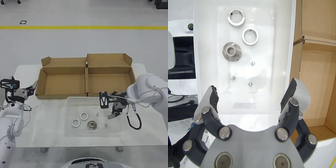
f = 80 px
The camera is separated from pixel (289, 32) by 14.4 cm.
Judging by eye, the bolts seen at (232, 78) are 25.2 cm from the camera.
The real-world distance between pixel (201, 108) and the hub seen at (231, 51) is approximately 18.0 cm.
Pixel (201, 108) has a depth from the camera of 8.6 cm.
The hub seen at (231, 51) sits deeper in the scene than pixel (259, 139), by 16.3 cm.
The depth of pixel (273, 38) is 22.8 cm.
